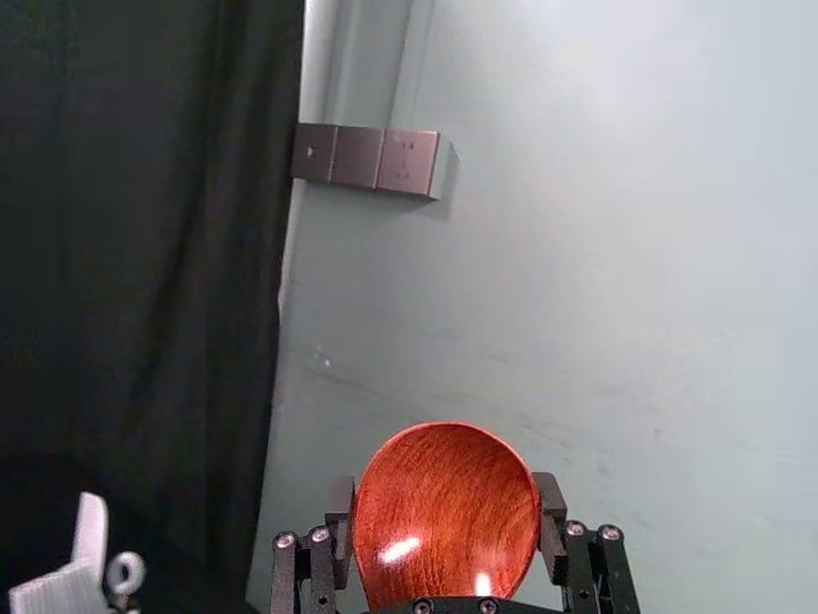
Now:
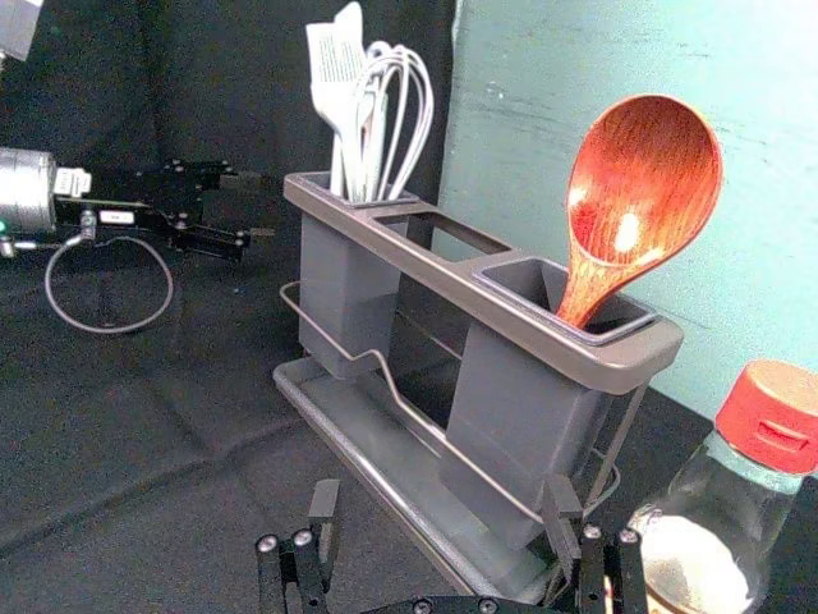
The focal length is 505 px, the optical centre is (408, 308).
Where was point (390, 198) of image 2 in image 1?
out of view
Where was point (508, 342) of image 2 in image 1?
out of view
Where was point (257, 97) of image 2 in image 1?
[48, 374]
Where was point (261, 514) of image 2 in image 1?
out of view
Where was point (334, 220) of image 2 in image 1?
out of view
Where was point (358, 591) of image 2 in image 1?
out of view
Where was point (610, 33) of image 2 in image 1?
[422, 326]
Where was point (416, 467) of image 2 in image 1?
out of view
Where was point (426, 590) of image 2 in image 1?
out of view
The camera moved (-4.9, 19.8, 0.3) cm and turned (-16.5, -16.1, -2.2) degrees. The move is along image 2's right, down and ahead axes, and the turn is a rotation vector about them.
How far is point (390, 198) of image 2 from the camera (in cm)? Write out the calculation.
Same point in image 1: out of view, so can't triangulate
Depth: about 29.2 cm
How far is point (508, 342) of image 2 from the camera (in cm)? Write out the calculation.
Same point in image 1: out of view, so can't triangulate
Depth: about 20.9 cm
